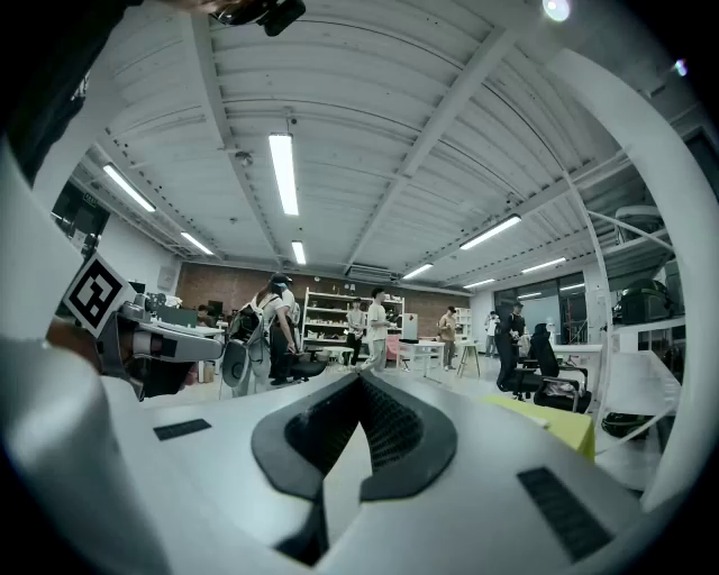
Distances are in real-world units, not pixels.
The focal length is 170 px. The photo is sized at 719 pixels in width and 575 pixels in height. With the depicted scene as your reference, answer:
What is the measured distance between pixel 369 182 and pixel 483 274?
14.527ft

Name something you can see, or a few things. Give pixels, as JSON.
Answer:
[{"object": "green cloth", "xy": [562, 422]}]

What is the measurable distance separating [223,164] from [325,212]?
5.555 feet

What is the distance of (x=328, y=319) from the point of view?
463.9cm

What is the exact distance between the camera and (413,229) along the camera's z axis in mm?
3081

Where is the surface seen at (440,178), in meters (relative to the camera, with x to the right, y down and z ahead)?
(1.000, -1.422, 1.811)

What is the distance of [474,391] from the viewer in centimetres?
228.6

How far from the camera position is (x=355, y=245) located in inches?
151.53

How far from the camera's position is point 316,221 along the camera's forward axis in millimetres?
2983

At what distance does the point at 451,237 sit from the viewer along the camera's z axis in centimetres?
320.4

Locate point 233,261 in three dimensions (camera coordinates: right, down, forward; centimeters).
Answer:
(-393.6, -88.9, 443.9)

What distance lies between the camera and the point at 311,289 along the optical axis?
478.2cm

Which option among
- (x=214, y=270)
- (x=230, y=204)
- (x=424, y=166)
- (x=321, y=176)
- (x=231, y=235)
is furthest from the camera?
(x=214, y=270)

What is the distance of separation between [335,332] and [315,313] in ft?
2.519

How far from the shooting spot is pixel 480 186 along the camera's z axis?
5.923 feet

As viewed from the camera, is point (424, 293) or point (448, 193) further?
point (424, 293)

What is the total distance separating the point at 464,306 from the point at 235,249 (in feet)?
25.063

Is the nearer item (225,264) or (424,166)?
(424,166)
